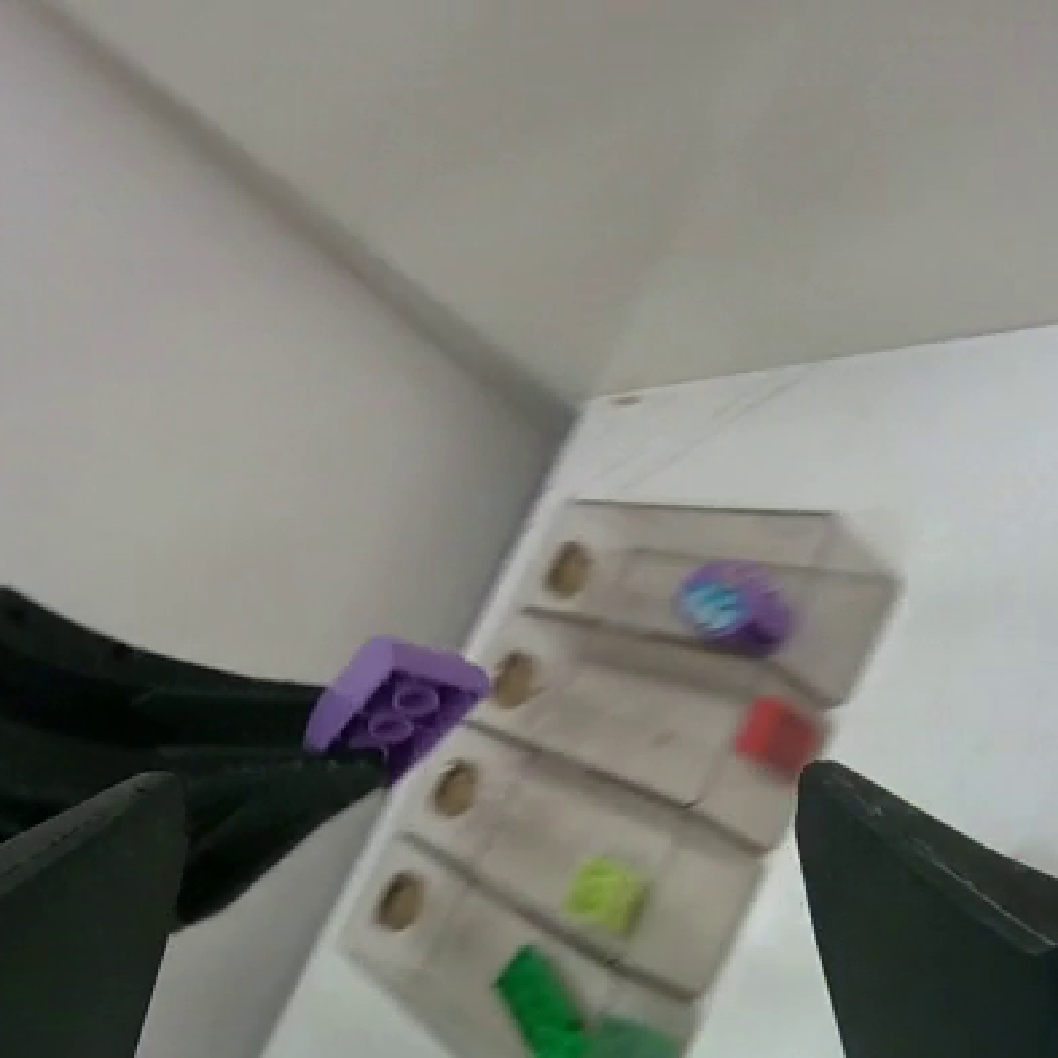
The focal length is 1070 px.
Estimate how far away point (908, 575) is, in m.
0.53
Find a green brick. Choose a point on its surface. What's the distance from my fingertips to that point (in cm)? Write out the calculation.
Where the fingertips would meet: pixel (488, 789), depth: about 14.9 cm
Green brick: pixel (608, 892), depth: about 55.0 cm
Ahead = object depth - fingertip depth = 55.0 - 14.9 = 40.1 cm
Right of the fingertips: about 4.8 cm
Down from the fingertips: about 10.5 cm
Total distance = sqrt(ahead^2 + right^2 + down^2) = sqrt(40.1^2 + 4.8^2 + 10.5^2) = 41.7 cm
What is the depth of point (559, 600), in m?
0.69
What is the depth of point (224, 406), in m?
0.80
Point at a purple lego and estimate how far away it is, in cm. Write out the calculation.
Pixel: (398, 696)
Opposite edges: (347, 667), (433, 744)
Span in pixels = sqrt((433 - 347)^2 + (744 - 667)^2) = 115 px
Real span: about 3.5 cm
Depth = focal length * real span / span in pixels = 1070 * 3.5 / 115 = 32.6 cm
